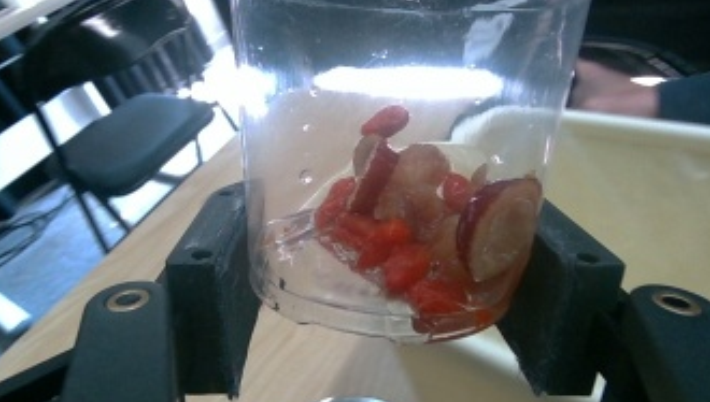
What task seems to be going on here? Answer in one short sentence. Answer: The gripper seems to be picking up or moving a container of food.
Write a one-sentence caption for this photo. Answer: A robot gripper holds a see-through container with red pieces of food in the bottom, above a light wooden table.
the point at (321, 33) vs the point at (573, 138), which is further away
Tell me briefly. Answer: the point at (573, 138)
what is distance of the point at (418, 213) to the camera
Tell me briefly. Answer: About 7.4 centimeters.
How far from the camera would you say the cup located at (412, 84) is? Tell me briefly. Answer: Approximately 6.7 centimeters.
Estimate the camera's range to the point at (386, 252). Tell me briefly. Answer: Roughly 7.5 centimeters from the viewpoint.
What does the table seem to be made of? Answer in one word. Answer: Wood
